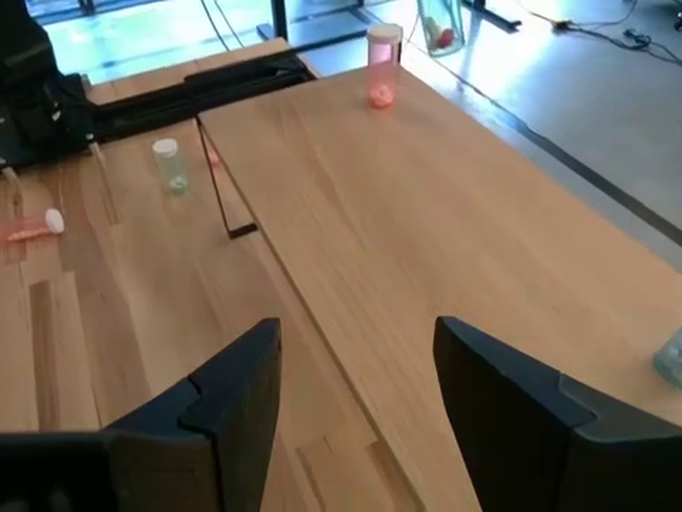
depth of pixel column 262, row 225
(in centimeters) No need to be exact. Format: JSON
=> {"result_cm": 30}
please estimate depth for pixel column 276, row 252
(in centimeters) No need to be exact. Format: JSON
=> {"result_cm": 28}
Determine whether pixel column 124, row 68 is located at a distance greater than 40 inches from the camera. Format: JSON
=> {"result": true}
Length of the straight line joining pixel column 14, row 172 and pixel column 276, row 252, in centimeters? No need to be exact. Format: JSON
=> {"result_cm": 47}
